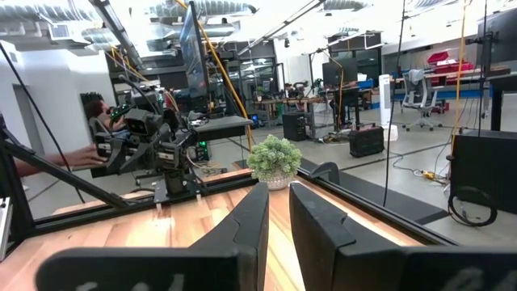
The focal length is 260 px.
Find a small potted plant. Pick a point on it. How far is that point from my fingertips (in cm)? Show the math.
Where the fingertips would meet: pixel (281, 191), depth ≈ 10.9 cm
Small potted plant: pixel (275, 157), depth ≈ 66.6 cm
Ahead = object depth - fingertip depth = 66.6 - 10.9 = 55.7 cm
Right of the fingertips ≈ 3.9 cm
Down from the fingertips ≈ 0.7 cm
Total distance = √(ahead² + right² + down²) = √(55.7² + 3.9² + 0.7²) = 55.8 cm
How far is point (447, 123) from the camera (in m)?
4.416
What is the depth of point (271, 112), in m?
5.751
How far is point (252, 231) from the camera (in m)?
0.065
